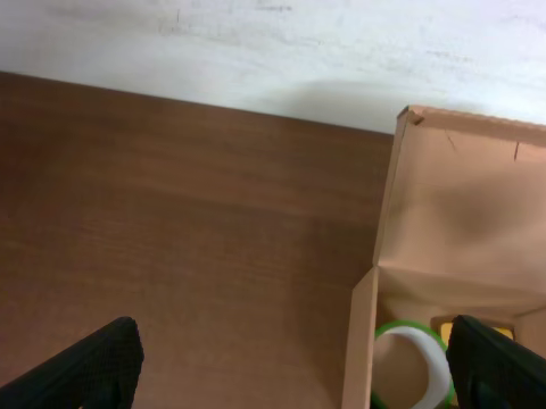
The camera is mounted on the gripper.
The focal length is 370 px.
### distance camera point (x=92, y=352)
About 0.077 m

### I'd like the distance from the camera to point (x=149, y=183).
About 0.491 m

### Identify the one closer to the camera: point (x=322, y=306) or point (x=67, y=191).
Point (x=322, y=306)

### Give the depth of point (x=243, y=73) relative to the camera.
About 0.481 m

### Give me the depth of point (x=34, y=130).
About 0.532 m

